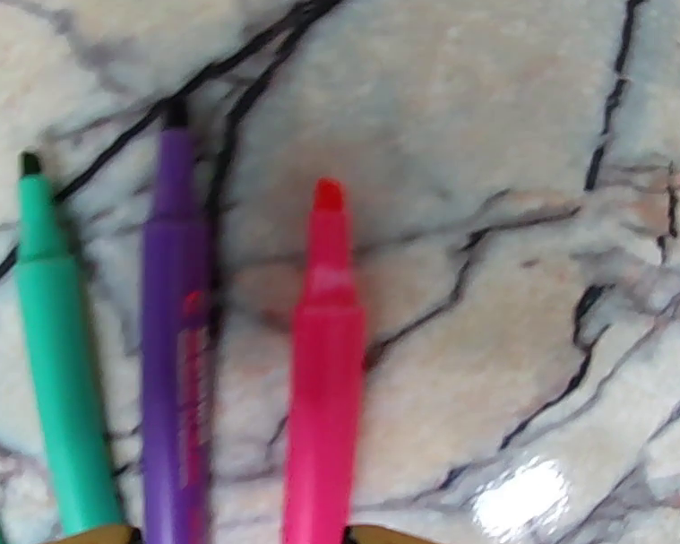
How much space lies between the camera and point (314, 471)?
122mm

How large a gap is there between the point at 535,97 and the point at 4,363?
0.477ft

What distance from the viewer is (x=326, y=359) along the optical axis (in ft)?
0.40

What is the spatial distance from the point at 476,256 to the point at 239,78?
6.6 centimetres

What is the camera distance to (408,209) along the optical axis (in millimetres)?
130

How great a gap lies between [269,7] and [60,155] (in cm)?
6.1

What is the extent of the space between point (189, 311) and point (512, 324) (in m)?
0.07

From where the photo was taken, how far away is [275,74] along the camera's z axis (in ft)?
0.42

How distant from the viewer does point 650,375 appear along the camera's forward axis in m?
0.13

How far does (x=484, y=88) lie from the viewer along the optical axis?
127 mm

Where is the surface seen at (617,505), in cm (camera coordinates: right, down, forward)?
(7.5, 6.2, 13.5)

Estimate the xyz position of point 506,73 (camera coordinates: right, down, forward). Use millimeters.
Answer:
(39, -43, 126)

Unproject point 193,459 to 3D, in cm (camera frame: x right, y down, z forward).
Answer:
(-3.1, 4.2, 12.6)

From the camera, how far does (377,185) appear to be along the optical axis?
13.0 centimetres

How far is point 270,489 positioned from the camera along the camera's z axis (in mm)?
137

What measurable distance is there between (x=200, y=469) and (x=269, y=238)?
0.05 meters

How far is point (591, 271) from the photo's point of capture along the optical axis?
0.13 meters

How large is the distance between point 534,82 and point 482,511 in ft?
0.33
